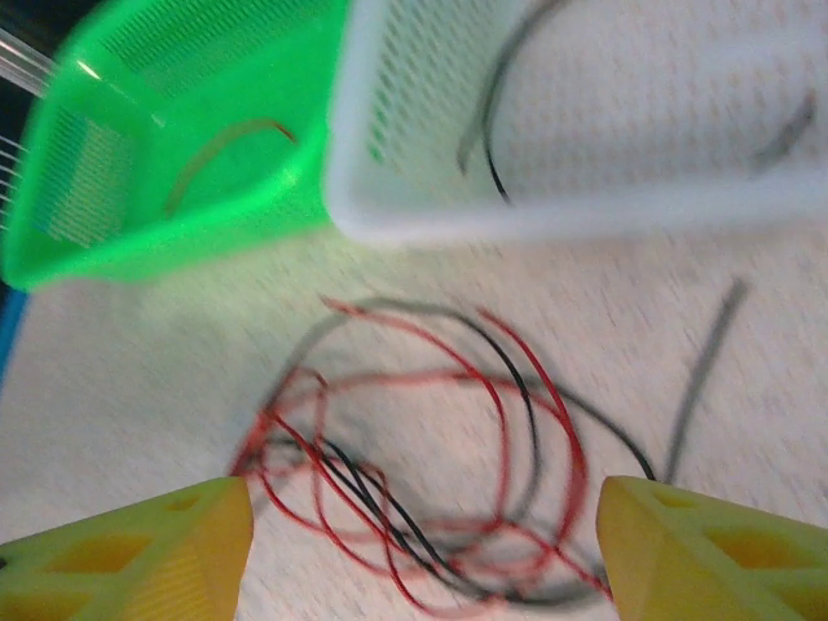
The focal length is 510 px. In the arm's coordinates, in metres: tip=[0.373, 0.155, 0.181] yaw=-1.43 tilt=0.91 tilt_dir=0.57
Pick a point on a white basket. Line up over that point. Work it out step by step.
White basket: at (639, 110)
Where the gripper would land: (601, 496)
Error right in the image ≈ 0.047 m
Error up in the image ≈ 0.194 m
Image right, in the arm's axes = (cos(yaw), sin(yaw)) = (cos(-1.43), sin(-1.43)) = (0.140, -0.990)
Image up, in the arm's axes = (-sin(yaw), cos(yaw)) = (0.990, 0.140)
Move = error right · image right + error up · image up = 0.047 · (0.140, -0.990) + 0.194 · (0.990, 0.140) = (0.199, -0.019) m
Target = tip + move = (0.373, 0.155) + (0.199, -0.019) = (0.572, 0.136) m
Distance to move = √(0.199² + (-0.019)²) = 0.200 m
Lined up before the move (within 0.02 m)? 0.200 ≥ 0.02, so no
